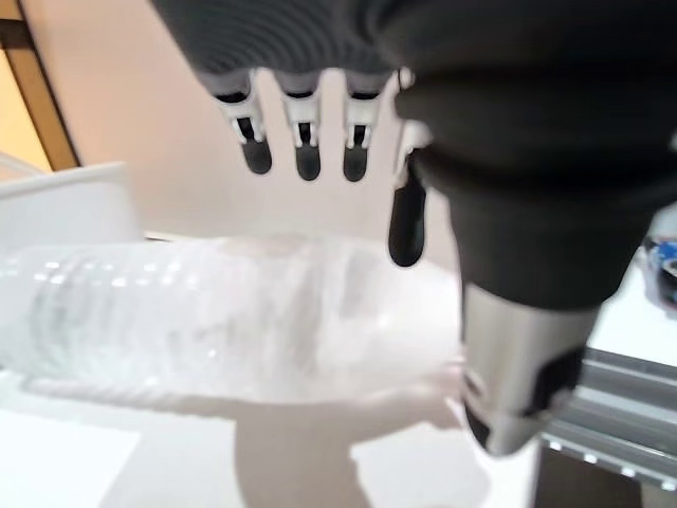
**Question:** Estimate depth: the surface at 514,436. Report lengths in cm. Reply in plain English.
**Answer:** Maybe 7.8 centimeters.

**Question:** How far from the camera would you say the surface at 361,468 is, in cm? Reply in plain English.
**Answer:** Around 15.4 centimeters.

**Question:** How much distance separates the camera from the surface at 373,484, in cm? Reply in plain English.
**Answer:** About 14.9 centimeters.

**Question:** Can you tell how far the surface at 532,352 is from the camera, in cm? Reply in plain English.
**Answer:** I'd estimate 6.5 centimeters.

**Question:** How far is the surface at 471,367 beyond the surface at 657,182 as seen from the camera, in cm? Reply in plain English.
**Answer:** Estimated 3.0 centimeters.

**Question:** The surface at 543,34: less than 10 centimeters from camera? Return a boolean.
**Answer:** true

